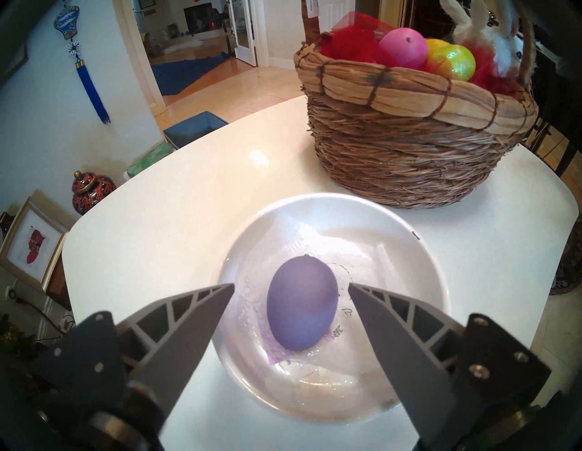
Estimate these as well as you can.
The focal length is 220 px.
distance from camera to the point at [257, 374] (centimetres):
12.0
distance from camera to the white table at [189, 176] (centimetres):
26.9
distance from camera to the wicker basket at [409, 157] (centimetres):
16.2
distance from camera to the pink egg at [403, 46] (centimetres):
14.5
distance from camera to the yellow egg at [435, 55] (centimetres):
14.1
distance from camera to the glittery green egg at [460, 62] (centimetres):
13.5
